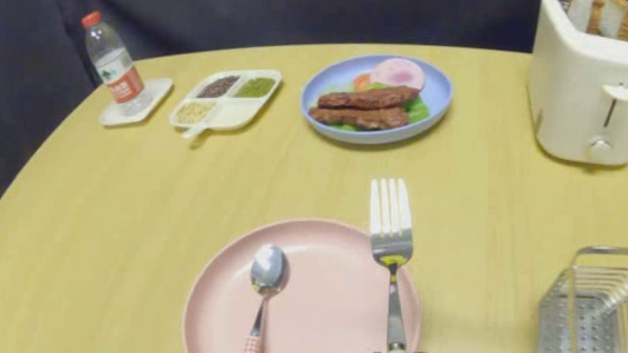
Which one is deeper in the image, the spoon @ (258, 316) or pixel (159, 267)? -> Pixel (159, 267)
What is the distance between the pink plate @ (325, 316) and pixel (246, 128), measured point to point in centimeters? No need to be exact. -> Approximately 33 cm
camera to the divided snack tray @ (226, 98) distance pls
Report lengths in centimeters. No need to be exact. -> Approximately 57 cm
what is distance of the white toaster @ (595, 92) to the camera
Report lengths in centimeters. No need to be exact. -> Approximately 29 cm
